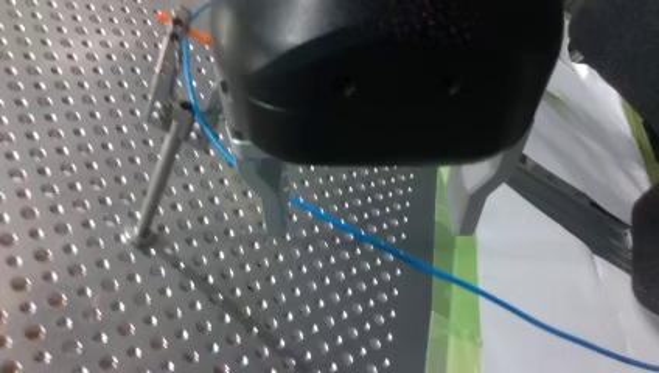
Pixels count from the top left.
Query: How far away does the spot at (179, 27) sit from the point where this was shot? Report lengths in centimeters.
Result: 19.1cm
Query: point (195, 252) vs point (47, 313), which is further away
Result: point (195, 252)
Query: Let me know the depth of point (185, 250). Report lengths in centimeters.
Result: 31.7cm
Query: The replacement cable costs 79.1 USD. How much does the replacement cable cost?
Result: The replacement cable costs 79.1 USD.
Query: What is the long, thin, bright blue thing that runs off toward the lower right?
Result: A blue cable
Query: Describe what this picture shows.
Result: A robot gripper hangs over a metal surface full of holes, with a blue cable running past its fingers and a metal post standing at the left.
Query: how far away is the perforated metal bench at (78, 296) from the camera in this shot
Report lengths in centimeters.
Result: 27.1cm
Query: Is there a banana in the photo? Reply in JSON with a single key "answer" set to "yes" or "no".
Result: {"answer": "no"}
